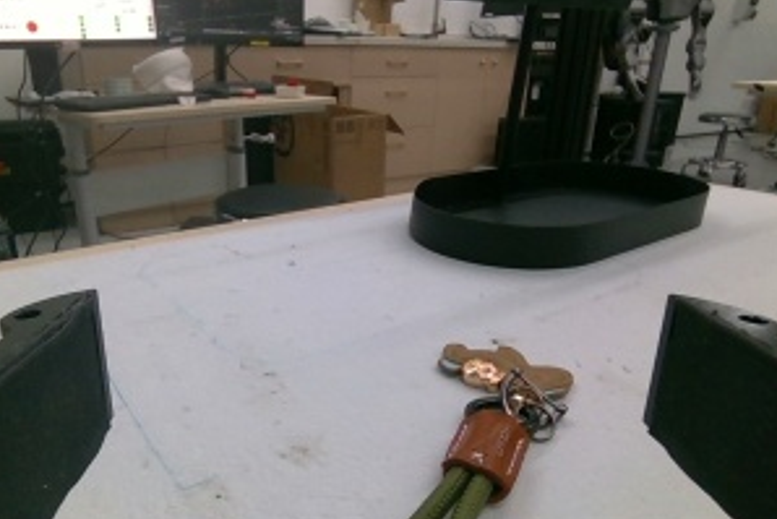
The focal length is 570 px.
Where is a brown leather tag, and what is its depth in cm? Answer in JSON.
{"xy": [491, 439], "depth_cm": 18.9}
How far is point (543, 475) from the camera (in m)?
0.19
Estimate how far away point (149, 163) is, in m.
2.09
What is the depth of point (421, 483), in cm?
19.0
